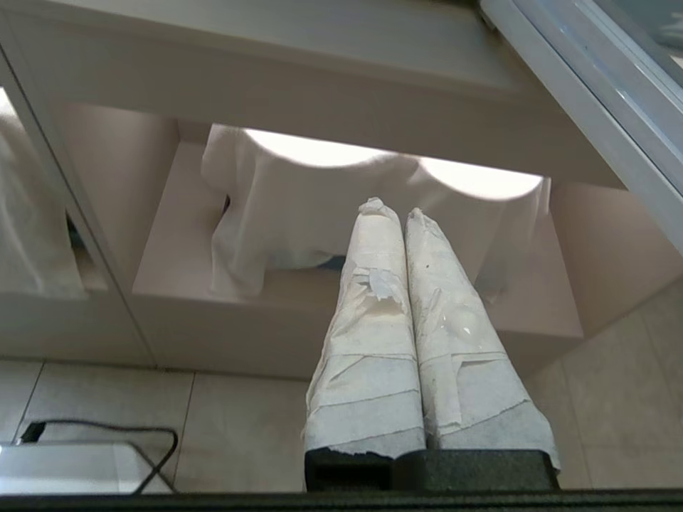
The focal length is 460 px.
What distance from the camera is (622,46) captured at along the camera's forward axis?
317mm

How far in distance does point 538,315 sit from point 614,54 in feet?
2.31

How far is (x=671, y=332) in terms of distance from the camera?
1439 mm

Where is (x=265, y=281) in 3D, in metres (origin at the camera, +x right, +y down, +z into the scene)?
(-0.133, 0.046, 0.821)

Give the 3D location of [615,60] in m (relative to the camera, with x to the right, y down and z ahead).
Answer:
(0.197, -0.140, 0.320)

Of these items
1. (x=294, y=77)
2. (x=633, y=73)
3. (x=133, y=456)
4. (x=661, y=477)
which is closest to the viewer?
(x=633, y=73)

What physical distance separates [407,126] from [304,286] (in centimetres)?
44.2

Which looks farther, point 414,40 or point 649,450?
point 649,450

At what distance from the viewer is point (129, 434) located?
1022 mm

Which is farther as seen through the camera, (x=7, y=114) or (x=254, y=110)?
(x=7, y=114)

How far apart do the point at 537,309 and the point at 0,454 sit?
3.272 feet

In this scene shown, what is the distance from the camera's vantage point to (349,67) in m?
0.39

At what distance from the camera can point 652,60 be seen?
1.034 ft

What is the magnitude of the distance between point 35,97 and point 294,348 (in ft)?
2.16

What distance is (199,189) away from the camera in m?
0.88

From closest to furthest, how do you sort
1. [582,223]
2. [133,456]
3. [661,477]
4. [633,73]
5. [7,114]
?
[633,73] → [7,114] → [133,456] → [582,223] → [661,477]

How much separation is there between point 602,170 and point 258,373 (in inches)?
34.05

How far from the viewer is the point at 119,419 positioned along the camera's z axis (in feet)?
3.40

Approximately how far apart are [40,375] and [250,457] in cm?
50.4

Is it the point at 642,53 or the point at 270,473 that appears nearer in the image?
the point at 642,53

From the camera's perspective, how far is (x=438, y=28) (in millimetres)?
428

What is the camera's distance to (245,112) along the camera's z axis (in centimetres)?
43.7

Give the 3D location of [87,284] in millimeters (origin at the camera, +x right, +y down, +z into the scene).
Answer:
(-413, 47, 764)
